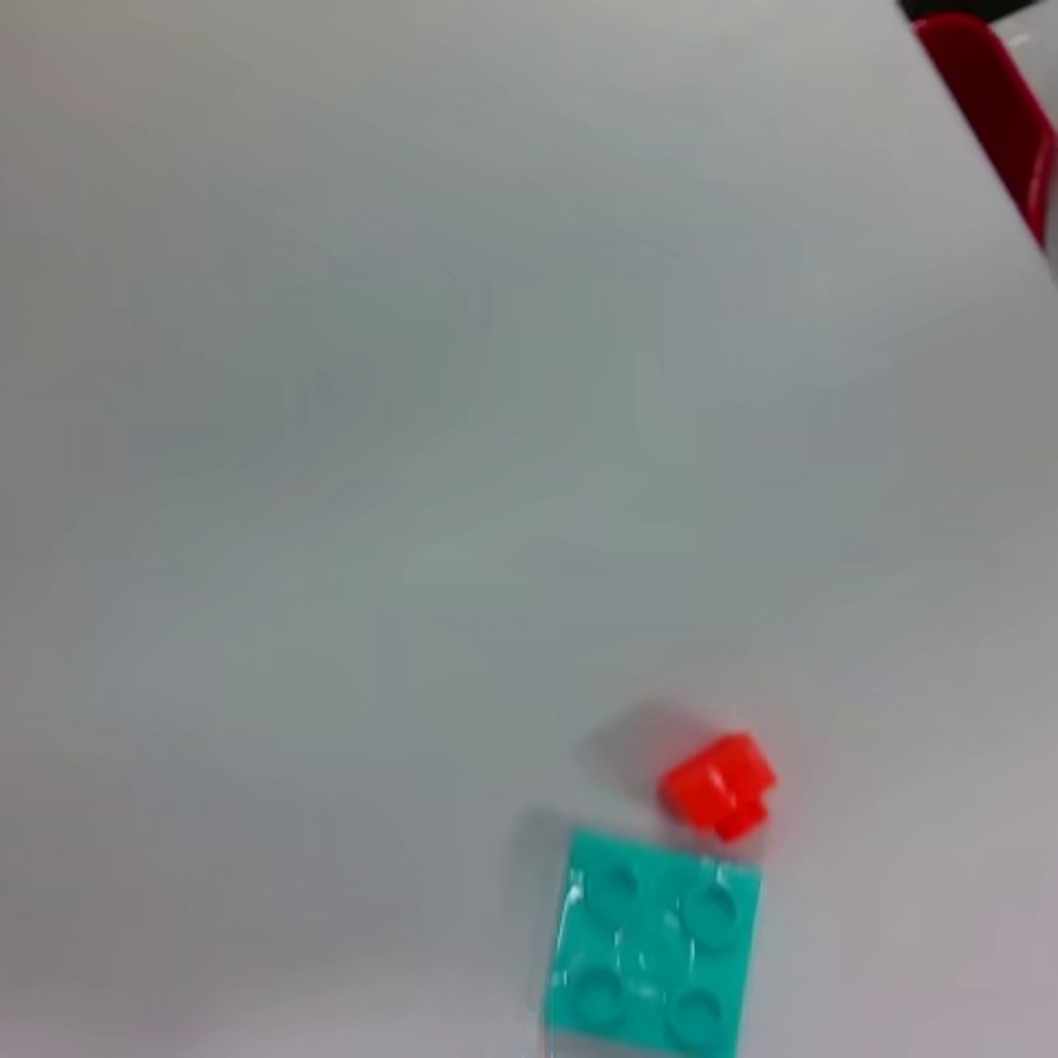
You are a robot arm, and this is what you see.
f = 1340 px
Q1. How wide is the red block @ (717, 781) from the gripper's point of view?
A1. 1.7cm

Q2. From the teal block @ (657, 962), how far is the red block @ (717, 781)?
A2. 3.0cm

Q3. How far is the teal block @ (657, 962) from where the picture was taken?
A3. 21.5cm

